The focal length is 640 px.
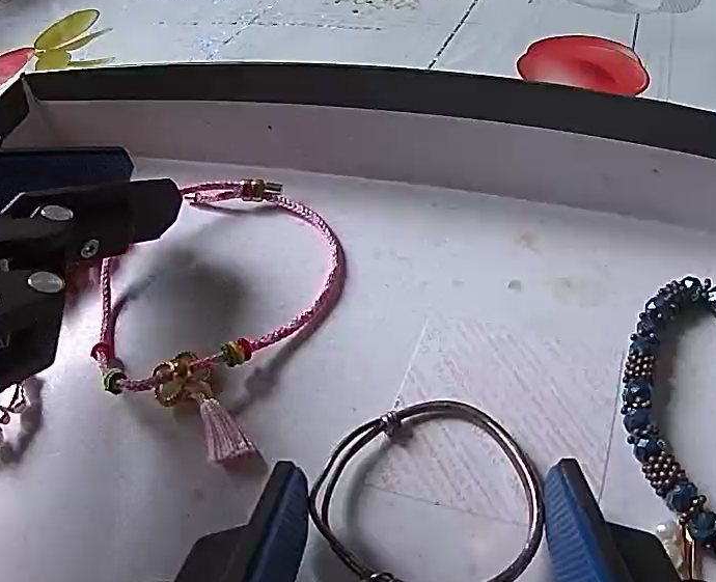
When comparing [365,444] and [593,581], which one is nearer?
[593,581]

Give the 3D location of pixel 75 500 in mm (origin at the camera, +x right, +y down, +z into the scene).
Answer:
(-70, 50, 139)

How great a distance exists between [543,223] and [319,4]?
19.9cm

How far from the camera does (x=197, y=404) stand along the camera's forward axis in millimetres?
151

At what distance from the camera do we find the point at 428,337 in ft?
0.52

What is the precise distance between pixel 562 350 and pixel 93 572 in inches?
4.86

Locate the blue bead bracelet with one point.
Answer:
[710,413]

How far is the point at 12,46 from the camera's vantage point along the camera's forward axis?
1.172 ft

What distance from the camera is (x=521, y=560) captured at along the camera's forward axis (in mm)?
116

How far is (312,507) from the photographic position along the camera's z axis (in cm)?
13.0

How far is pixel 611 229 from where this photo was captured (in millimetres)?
172

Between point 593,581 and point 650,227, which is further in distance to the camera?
point 650,227

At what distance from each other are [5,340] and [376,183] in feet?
0.41

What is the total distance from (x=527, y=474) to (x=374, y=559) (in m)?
0.04

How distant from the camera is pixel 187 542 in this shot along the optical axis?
130 millimetres

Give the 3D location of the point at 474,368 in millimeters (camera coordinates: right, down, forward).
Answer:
(28, 18, 149)

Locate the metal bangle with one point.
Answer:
(427, 501)

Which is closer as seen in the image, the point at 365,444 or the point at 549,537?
the point at 549,537

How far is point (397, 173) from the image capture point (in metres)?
0.20
